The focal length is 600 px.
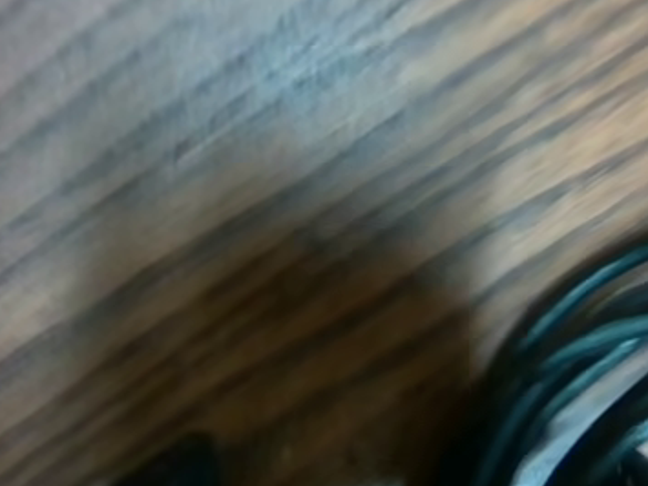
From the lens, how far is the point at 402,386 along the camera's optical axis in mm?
101

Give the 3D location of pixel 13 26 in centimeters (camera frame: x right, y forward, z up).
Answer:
(-4.6, 9.7, 3.2)

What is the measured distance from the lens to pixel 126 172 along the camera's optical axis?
0.10 meters

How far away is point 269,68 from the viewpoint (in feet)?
0.32

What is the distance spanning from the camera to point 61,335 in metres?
0.10

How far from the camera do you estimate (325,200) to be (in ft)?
0.33

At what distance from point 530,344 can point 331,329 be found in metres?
0.04

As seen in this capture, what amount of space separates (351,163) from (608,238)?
0.05 meters

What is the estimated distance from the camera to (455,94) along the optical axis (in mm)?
99

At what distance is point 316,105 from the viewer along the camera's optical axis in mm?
98

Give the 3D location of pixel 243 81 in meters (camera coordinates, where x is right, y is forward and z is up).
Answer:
(-0.012, 0.098, 0.026)

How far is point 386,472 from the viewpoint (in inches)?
4.01

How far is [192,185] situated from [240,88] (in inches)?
0.67

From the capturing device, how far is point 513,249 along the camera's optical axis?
3.94 inches

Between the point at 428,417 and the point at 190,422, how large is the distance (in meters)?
0.04

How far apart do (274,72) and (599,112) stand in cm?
5.6

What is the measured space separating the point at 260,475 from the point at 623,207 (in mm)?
79

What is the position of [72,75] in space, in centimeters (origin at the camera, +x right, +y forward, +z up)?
(-3.8, 9.7, 2.5)
